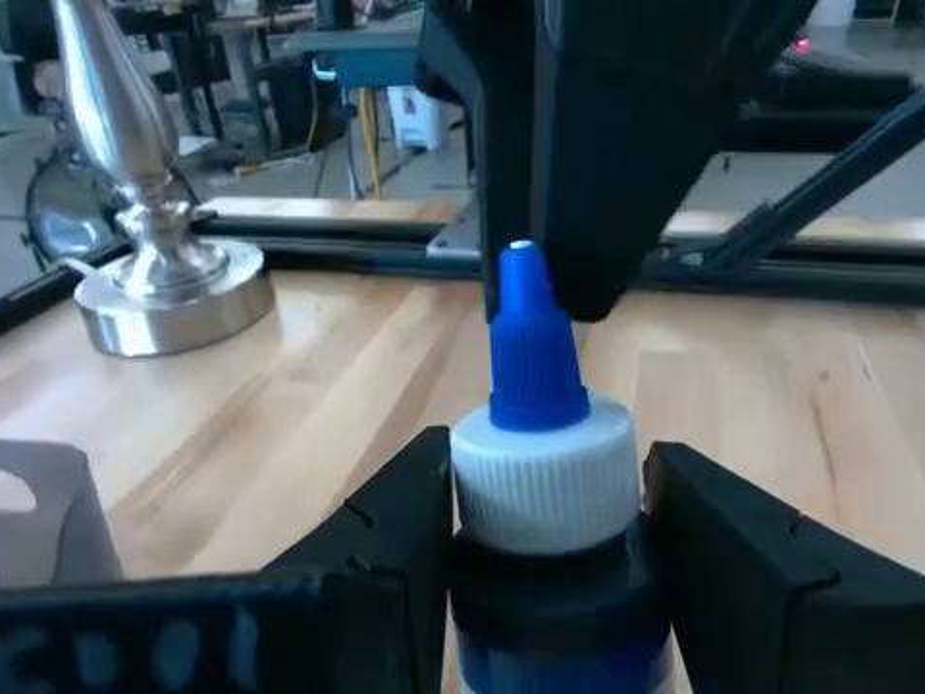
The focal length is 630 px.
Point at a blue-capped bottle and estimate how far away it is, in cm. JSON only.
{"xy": [555, 604], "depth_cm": 8.1}
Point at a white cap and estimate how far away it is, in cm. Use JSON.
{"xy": [548, 482], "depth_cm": 8.3}
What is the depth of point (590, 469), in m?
0.08
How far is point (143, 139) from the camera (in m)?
0.40
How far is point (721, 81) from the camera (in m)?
0.09
